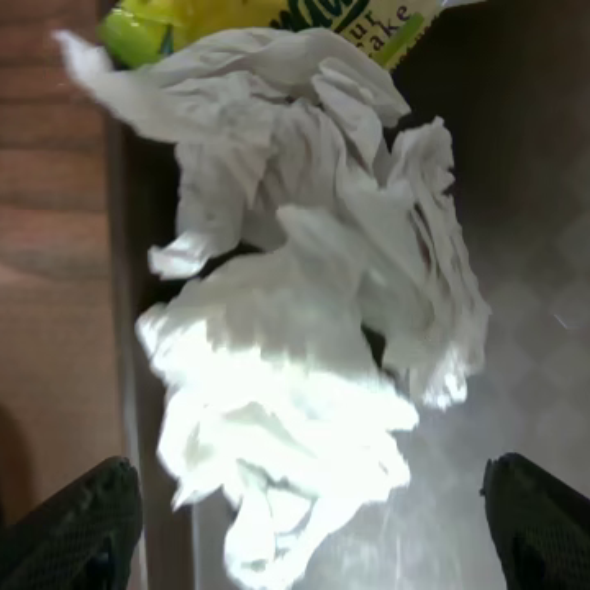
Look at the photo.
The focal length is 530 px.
From the wrist cam's point of view, where is the white tissue located at (256, 369) relative to the gripper's aim, horizontally and vertically? A rough figure will do. Left by 10 millimeters and up by 8 millimeters.
how far ahead along the gripper direction is the white tissue located at (256, 369)
A rough figure will do. About 25 millimeters.
